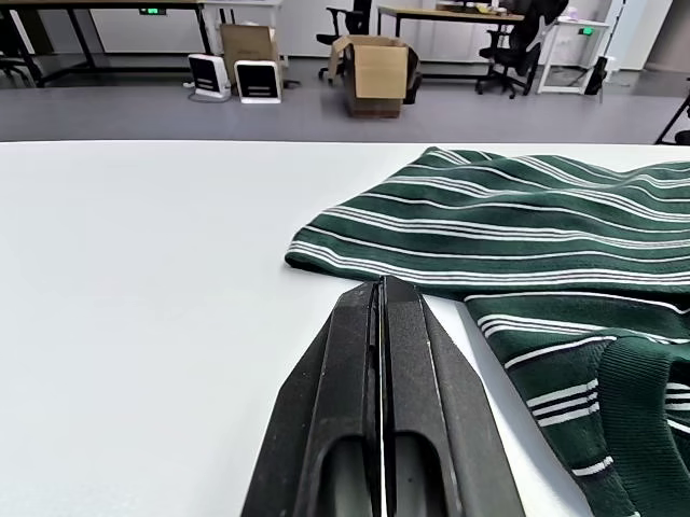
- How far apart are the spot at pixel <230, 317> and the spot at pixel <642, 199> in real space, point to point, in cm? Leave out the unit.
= 33.2
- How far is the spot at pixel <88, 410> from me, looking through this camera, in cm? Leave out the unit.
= 14.9
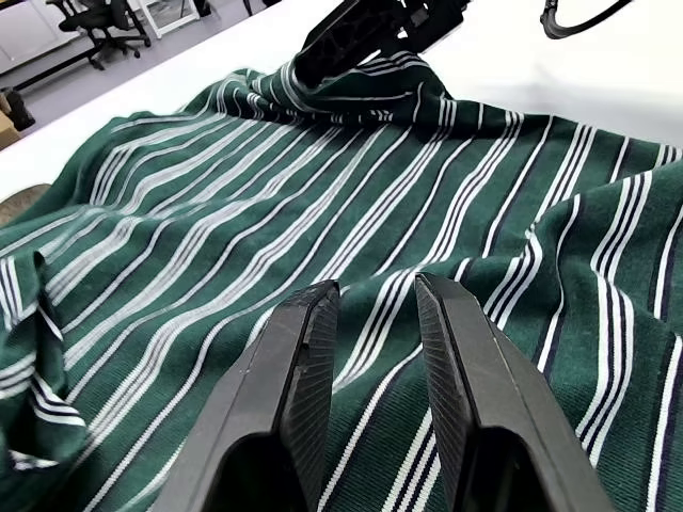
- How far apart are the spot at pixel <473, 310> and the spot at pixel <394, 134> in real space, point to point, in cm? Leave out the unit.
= 21.2
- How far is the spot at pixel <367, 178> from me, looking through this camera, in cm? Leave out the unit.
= 22.9
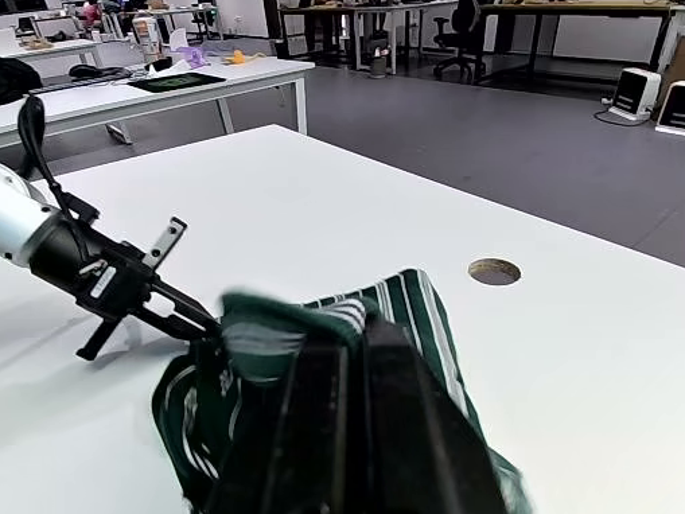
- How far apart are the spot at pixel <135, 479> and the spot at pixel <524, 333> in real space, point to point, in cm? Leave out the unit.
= 29.8
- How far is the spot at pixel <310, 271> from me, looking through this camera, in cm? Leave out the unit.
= 43.7
